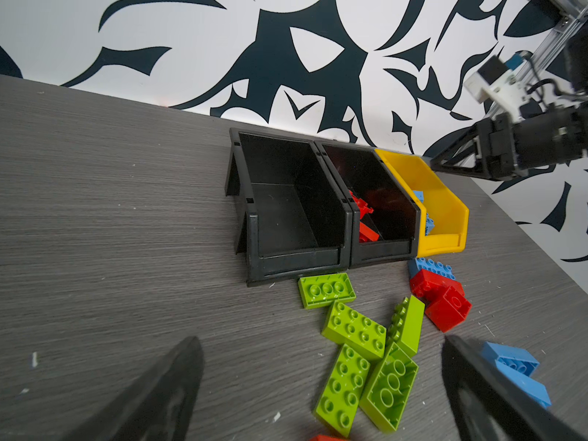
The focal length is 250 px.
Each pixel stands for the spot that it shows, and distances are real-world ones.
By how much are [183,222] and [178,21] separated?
33.4cm

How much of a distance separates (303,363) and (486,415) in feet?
0.64

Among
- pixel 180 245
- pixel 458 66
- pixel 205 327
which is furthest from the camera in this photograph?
pixel 458 66

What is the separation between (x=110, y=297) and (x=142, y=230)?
74mm

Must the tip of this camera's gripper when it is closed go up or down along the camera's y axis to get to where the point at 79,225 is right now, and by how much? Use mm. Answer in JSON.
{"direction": "up", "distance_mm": 44}

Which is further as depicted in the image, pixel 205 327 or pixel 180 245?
pixel 180 245

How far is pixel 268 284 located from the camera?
0.29 meters

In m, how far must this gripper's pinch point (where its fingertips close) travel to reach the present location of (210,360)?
0.17

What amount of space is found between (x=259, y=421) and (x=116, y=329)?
0.448ft

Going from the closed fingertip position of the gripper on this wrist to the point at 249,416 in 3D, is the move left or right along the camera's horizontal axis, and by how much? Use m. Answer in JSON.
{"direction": "left", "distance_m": 0.043}

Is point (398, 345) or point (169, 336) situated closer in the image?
point (169, 336)

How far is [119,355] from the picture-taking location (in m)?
0.21

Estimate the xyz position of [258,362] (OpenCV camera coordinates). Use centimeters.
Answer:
(-3.0, 12.1, 23.3)

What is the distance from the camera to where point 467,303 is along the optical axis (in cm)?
29.7

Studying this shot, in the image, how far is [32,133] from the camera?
334 mm

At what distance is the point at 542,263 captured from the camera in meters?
0.50

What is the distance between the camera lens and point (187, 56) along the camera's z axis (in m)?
0.45

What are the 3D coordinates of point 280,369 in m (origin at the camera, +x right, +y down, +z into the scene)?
(-0.011, 0.128, 0.234)

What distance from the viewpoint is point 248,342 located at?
0.793ft

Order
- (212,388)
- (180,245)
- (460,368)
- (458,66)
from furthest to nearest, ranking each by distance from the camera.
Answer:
(458,66), (180,245), (212,388), (460,368)

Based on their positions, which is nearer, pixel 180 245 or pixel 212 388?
pixel 212 388

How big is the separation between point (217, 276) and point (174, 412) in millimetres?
193

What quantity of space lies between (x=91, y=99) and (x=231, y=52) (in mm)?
236

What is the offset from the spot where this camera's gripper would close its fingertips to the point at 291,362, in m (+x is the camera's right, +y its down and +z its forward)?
(-0.009, 0.079, 0.145)

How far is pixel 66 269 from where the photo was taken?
0.794 ft

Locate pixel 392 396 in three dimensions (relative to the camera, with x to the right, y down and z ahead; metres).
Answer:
(0.091, 0.150, 0.222)

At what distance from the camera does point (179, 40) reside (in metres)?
0.43
